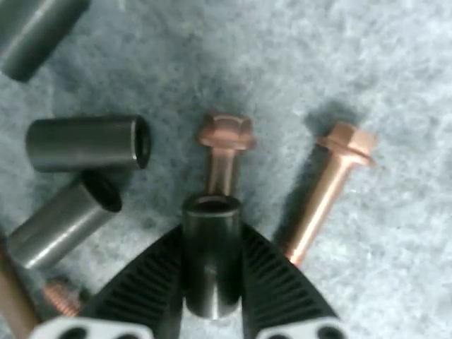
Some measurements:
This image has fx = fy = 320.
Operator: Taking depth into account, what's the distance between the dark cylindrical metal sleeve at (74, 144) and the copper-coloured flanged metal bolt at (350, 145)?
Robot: 3.3 inches
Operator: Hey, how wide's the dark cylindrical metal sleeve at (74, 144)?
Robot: 0.6 inches
